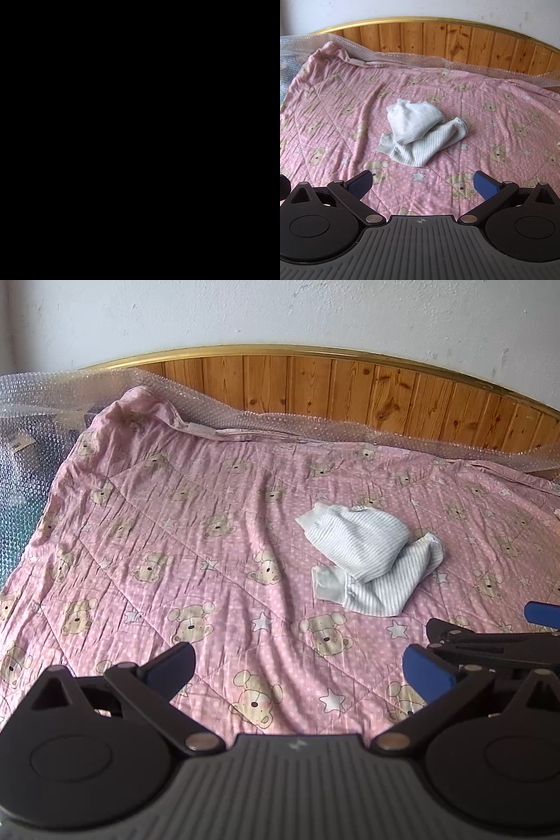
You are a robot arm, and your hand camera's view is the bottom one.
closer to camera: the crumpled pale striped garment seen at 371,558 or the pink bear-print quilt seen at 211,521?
the crumpled pale striped garment
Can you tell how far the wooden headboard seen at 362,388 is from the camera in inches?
23.5 inches
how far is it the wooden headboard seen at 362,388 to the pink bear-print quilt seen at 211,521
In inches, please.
16.6 inches
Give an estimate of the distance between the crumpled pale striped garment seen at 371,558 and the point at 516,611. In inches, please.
9.9 inches
